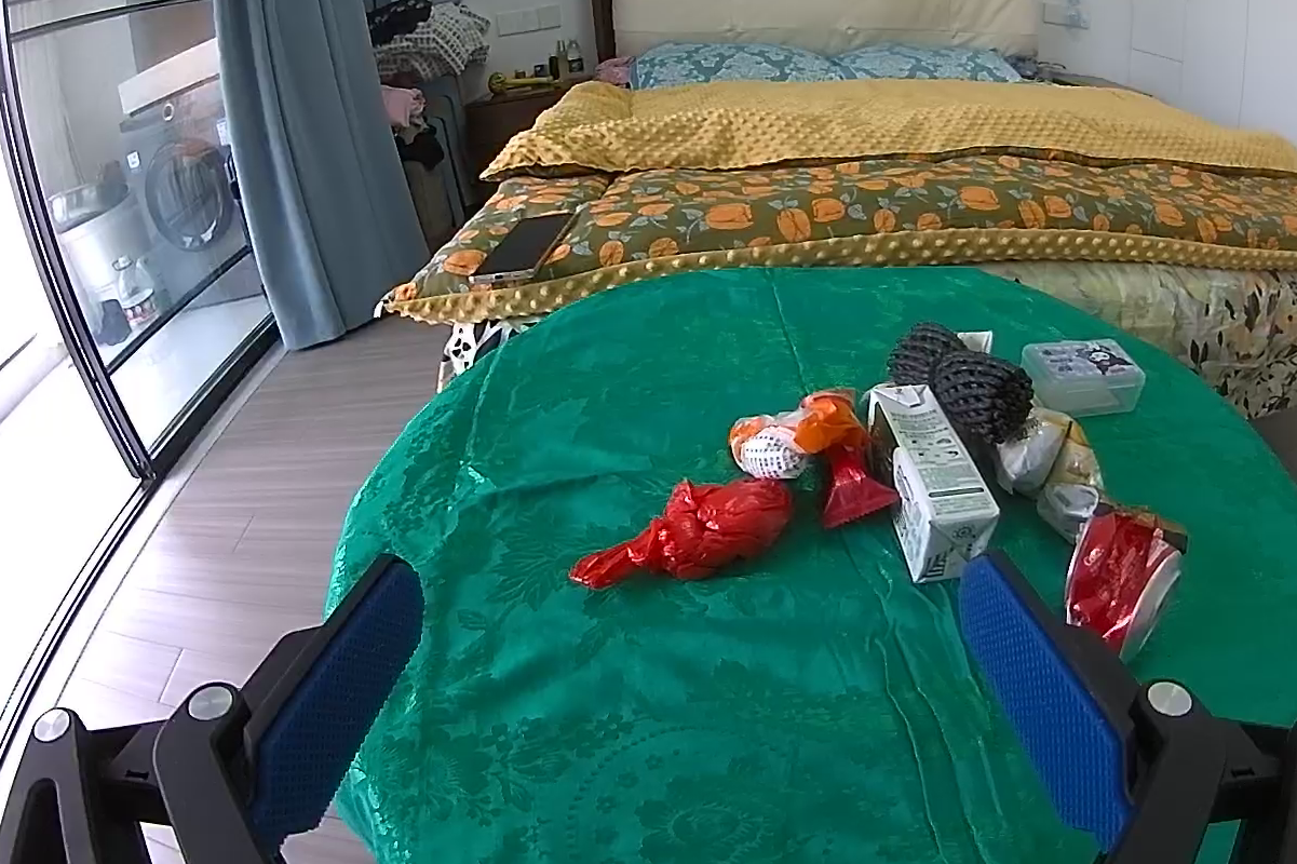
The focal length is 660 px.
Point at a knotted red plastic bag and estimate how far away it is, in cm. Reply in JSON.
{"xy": [706, 528], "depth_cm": 33.2}
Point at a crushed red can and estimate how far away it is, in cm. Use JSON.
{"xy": [1126, 563], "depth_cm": 25.3}
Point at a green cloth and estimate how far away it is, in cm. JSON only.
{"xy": [743, 817], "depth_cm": 22.3}
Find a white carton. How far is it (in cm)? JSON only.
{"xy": [947, 514], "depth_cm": 29.4}
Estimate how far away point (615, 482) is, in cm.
40.2
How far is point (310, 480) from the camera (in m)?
1.151
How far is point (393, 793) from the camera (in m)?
0.230
